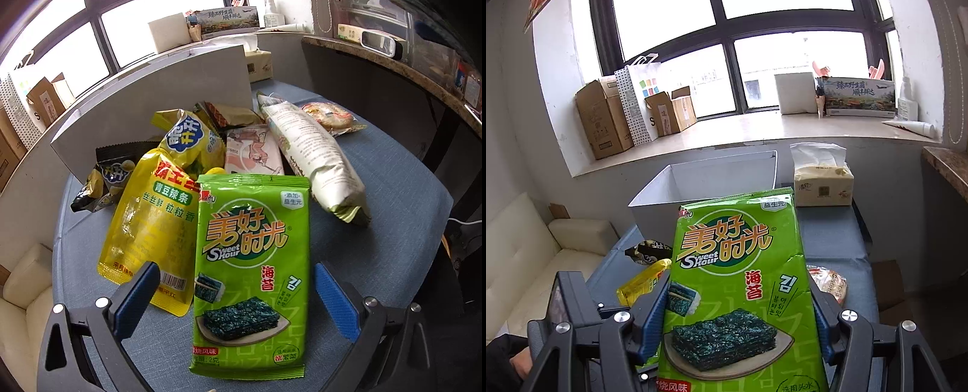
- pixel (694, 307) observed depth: 3.5 in
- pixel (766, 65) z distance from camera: 37.3 in
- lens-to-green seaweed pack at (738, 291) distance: 3.6 in
